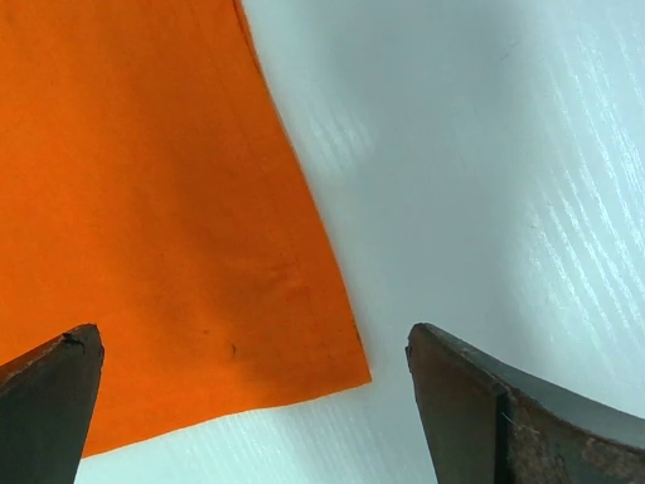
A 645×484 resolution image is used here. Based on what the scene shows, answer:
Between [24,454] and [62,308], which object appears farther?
[62,308]

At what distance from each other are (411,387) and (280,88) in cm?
12.5

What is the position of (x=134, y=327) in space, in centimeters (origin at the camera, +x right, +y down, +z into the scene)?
(-8.1, 3.6, 22.3)

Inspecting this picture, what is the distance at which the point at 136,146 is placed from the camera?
0.209 metres

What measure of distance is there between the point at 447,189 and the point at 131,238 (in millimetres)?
124

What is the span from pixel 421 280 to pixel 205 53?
11.6 centimetres

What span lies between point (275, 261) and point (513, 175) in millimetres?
90

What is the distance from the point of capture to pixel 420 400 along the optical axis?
5.63 inches

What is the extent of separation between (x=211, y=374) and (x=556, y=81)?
0.549 feet

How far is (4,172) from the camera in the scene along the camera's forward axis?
8.54 inches

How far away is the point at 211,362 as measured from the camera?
223 millimetres

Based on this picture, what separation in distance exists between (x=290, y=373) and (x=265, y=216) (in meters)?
0.065

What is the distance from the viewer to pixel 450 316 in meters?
0.209

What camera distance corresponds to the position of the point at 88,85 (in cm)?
20.6

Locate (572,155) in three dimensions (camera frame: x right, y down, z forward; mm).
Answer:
(83, -29, 194)

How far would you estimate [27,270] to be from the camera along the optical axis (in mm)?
224

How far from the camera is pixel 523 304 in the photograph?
0.205 meters

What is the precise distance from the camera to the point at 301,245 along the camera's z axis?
0.687ft

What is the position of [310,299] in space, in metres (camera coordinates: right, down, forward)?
(-0.005, 0.022, 0.213)

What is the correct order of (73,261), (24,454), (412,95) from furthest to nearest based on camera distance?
1. (73,261)
2. (412,95)
3. (24,454)

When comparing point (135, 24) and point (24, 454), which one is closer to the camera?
point (24, 454)

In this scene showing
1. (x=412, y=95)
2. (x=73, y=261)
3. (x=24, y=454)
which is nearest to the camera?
(x=24, y=454)

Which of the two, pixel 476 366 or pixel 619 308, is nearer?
pixel 476 366
